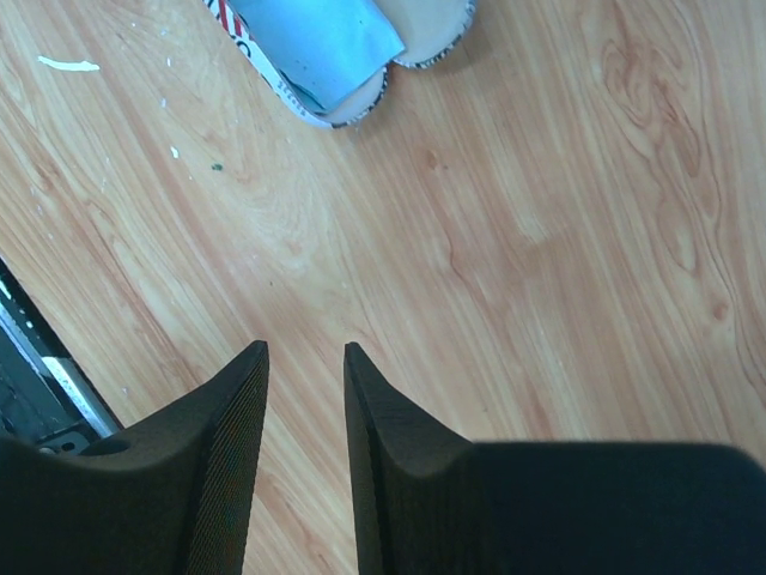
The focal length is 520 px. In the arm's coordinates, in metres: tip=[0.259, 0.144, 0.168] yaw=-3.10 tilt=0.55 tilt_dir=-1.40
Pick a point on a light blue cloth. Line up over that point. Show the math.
Light blue cloth: pixel (330, 41)
Spot straight below the gripper: (337, 233)
Offset right in the image ~ -0.002 m
Offset up in the image ~ 0.098 m
Image right, in the arm's axes = (cos(yaw), sin(yaw)) = (cos(-3.10), sin(-3.10)) = (-0.999, -0.042)
Image up, in the arm's axes = (-sin(yaw), cos(yaw)) = (0.042, -0.999)
Move = offset right * image right + offset up * image up = -0.002 * (-0.999, -0.042) + 0.098 * (0.042, -0.999) = (0.006, -0.098) m
Goal = tip + move = (0.259, 0.144) + (0.006, -0.098) = (0.265, 0.046) m
Length of the move = sqrt(0.006**2 + (-0.098)**2) = 0.098 m
Lined up before moving (within 0.02 m)? 0.098 >= 0.02, so no
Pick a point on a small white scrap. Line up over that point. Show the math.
Small white scrap: pixel (70, 66)
Spot straight below the gripper: (337, 233)
Offset right in the image ~ -0.145 m
Offset up in the image ~ 0.090 m
Image right, in the arm's axes = (cos(yaw), sin(yaw)) = (cos(-3.10), sin(-3.10)) = (-0.999, -0.042)
Image up, in the arm's axes = (-sin(yaw), cos(yaw)) = (0.042, -0.999)
Move = offset right * image right + offset up * image up = -0.145 * (-0.999, -0.042) + 0.090 * (0.042, -0.999) = (0.149, -0.084) m
Goal = tip + move = (0.259, 0.144) + (0.149, -0.084) = (0.408, 0.060) m
Length of the move = sqrt(0.149**2 + (-0.084)**2) = 0.171 m
Lined up before moving (within 0.02 m)? 0.171 >= 0.02, so no
